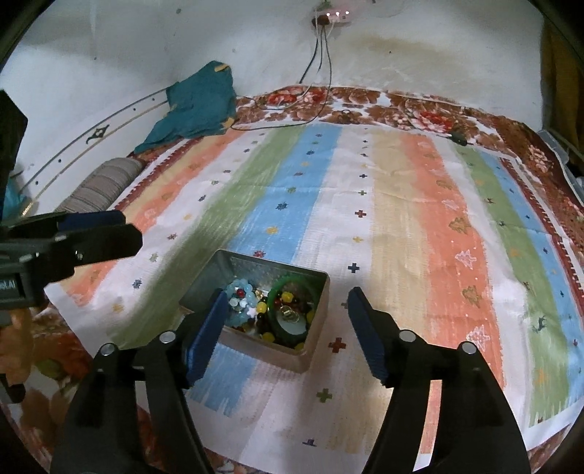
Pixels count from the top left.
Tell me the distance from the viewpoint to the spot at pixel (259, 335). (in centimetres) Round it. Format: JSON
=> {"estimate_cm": 25}
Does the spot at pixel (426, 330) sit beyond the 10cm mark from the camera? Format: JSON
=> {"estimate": true}
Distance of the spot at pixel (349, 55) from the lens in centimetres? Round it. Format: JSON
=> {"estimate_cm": 73}
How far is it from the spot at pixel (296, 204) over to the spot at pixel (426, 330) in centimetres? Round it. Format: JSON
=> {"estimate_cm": 30}
